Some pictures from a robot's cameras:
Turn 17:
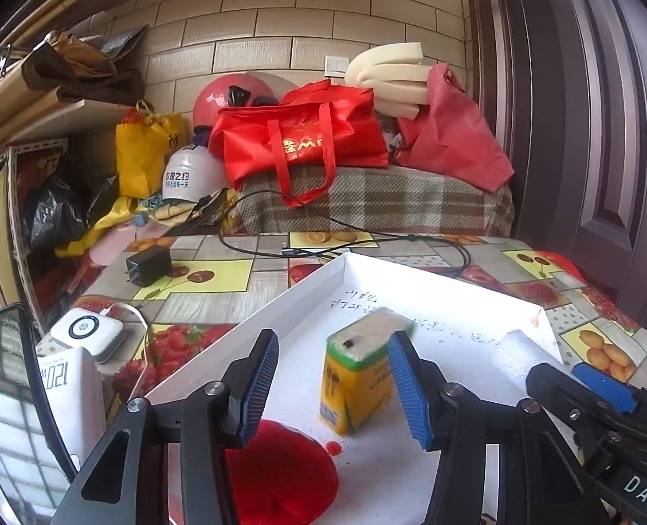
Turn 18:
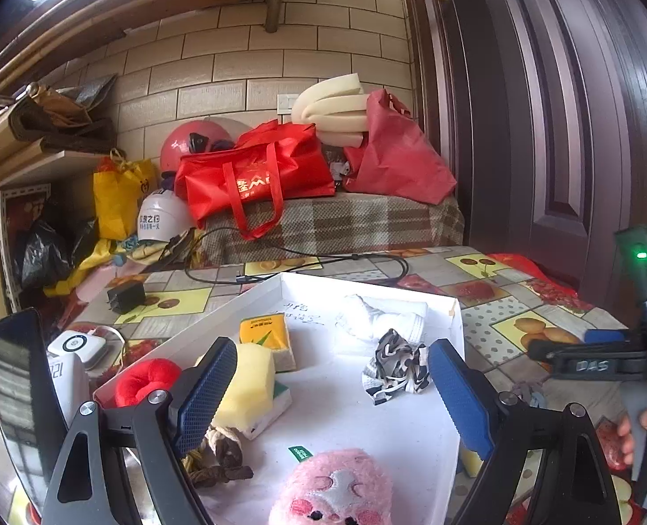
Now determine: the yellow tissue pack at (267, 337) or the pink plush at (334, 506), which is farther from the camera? the yellow tissue pack
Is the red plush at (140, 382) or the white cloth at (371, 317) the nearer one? the red plush
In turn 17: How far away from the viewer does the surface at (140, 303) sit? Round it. roughly 0.28 m
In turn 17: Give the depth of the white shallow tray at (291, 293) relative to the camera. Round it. roughly 0.25 m
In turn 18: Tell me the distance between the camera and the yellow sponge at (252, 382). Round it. roughly 0.16 m
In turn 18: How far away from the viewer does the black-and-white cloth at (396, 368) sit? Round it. roughly 0.20 m
